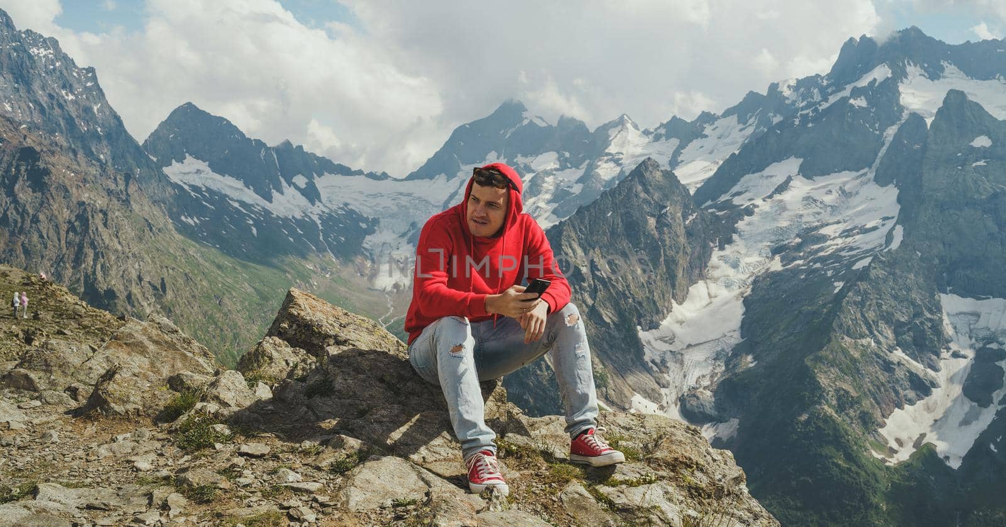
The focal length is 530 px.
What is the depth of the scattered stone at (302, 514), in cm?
533.2
